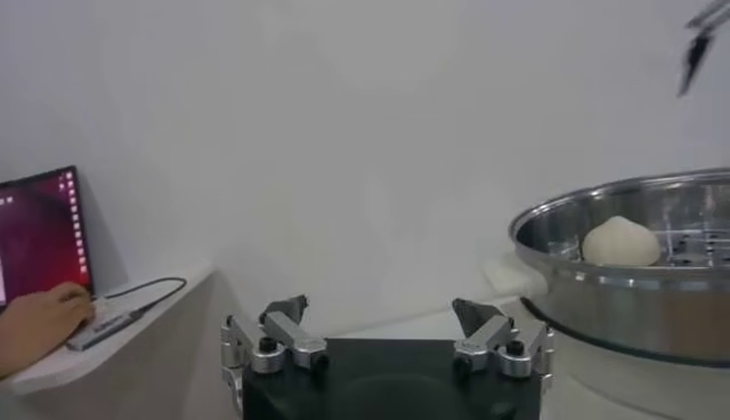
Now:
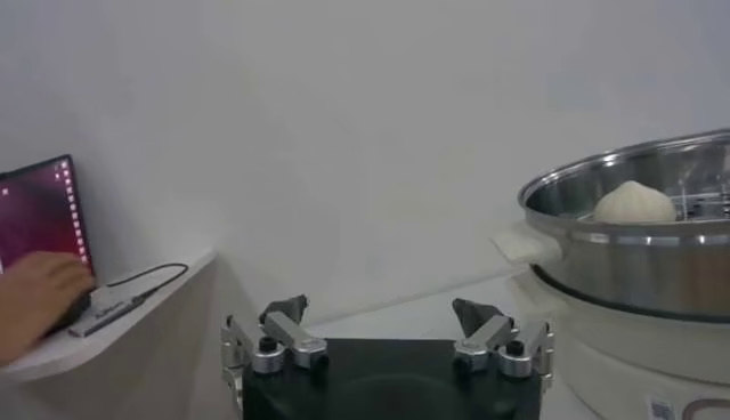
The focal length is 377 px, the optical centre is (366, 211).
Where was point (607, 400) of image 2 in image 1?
out of view
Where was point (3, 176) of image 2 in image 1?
[7, 184]
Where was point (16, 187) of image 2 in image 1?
[20, 196]
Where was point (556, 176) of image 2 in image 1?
[546, 208]
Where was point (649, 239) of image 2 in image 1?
[631, 281]
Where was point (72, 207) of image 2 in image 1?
[74, 217]
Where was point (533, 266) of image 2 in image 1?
[522, 299]
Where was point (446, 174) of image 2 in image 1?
[442, 197]
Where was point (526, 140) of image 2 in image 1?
[521, 168]
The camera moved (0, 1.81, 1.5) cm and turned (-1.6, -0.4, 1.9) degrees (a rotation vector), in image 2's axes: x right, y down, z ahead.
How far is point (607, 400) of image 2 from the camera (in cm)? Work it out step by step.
Same point in image 1: out of view, so can't triangulate
Estimated depth ≈ 34.4 cm
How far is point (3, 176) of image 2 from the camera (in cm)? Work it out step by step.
Same point in image 1: (7, 184)
Lens distortion: small
Corrected for the turn = (7, 184) rotated by (1.6, 0.4, -1.9) degrees = (10, 185)
Disparity in y = 185 - 176 = 9 px, too small to triangulate
Estimated depth ≈ 69.1 cm
